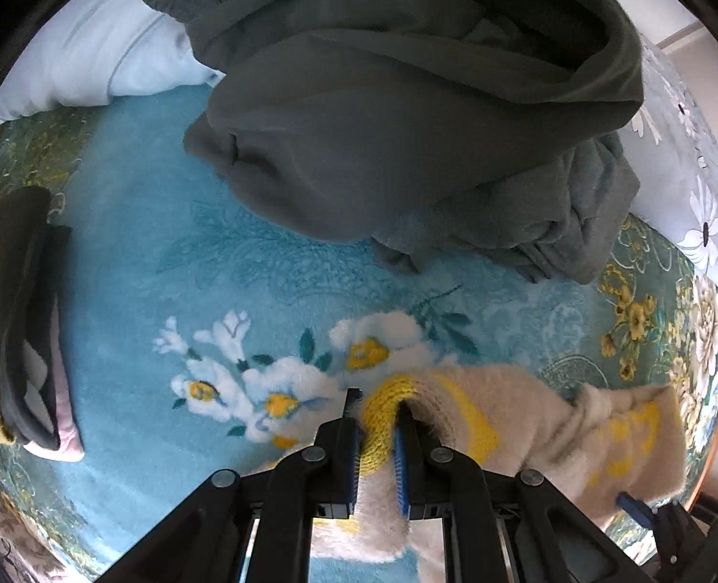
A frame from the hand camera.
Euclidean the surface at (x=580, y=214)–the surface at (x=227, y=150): 255 millimeters
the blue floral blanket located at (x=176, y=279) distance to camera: 193 millimeters
